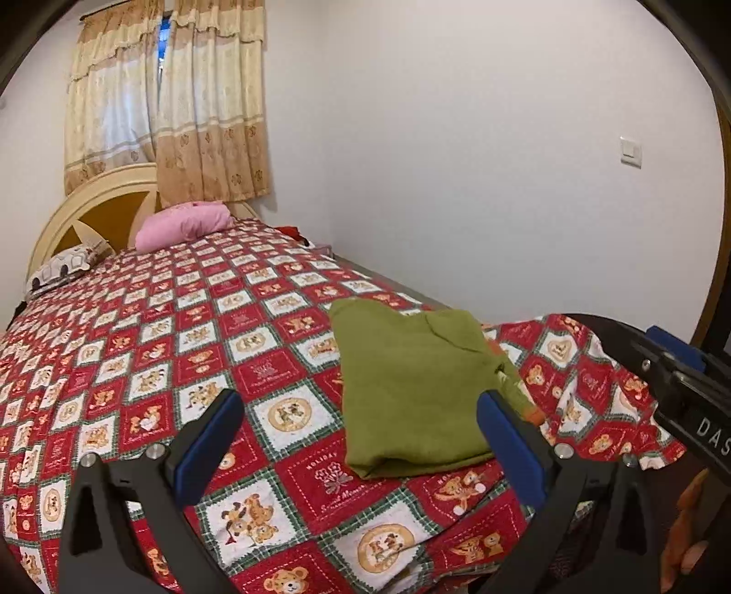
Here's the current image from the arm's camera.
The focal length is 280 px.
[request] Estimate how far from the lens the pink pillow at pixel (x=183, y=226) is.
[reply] 1.150m
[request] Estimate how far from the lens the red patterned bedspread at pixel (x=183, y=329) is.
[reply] 0.478m
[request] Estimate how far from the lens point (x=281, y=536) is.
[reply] 0.171m
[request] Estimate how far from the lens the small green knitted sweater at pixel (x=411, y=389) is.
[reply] 0.259m
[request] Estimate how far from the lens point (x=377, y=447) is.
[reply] 0.210m
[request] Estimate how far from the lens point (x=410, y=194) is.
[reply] 1.474m
